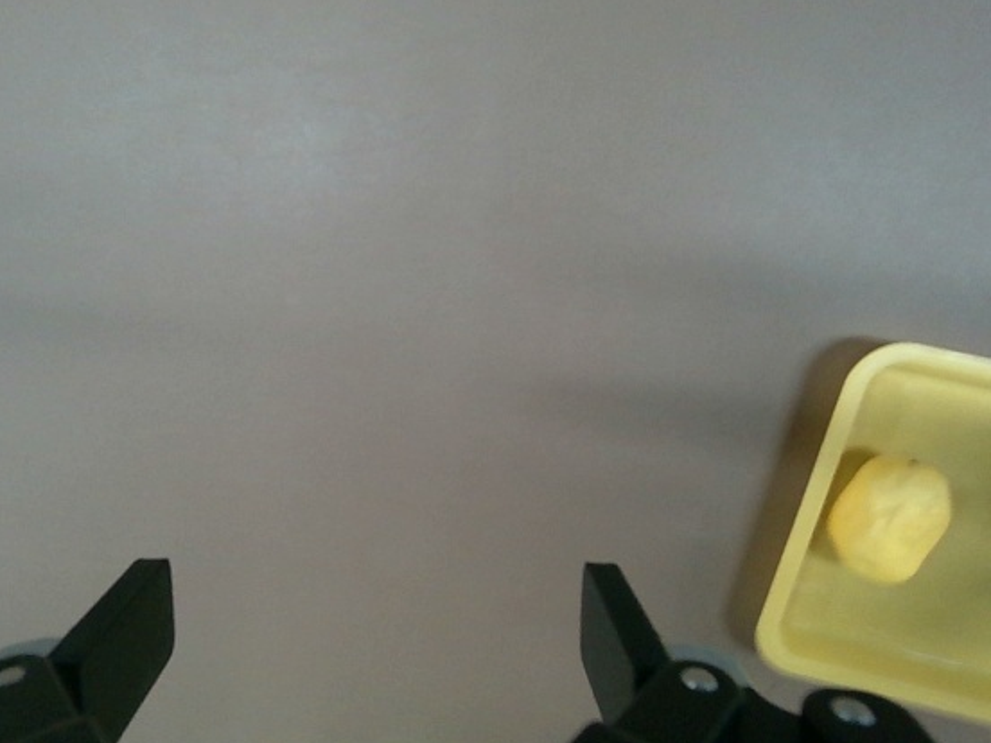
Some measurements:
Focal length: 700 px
How far are the pincers' tips from the potato? Use centimeters. Format: JSON
=> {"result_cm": 44.4}
